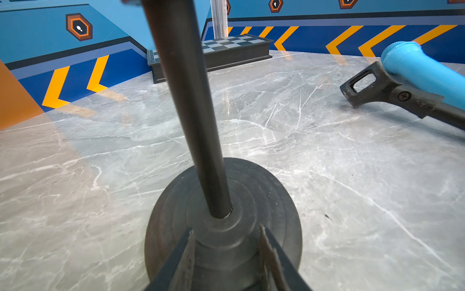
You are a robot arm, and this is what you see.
Distance from the end of the fingers to the black pole at 172,19, please. Tell me briefly.
It measures 98 millimeters.
Report the distance the blue microphone lies ahead of the fingertips along the gripper's heading. Tell me briefly.
Approximately 242 millimeters.
Do we move right or left to line up with the blue microphone? Tell me briefly.
The answer is right.
In the wrist view, how should the gripper be shifted to sit in line with the round black ribbed base disc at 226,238? Tell me briefly.
Move 1 millimeter left and 4 millimeters down.
Tell me whether the blue microphone is above or below the gripper axis in the wrist view, and how far. Tell me briefly.
82 millimeters up relative to the gripper axis.
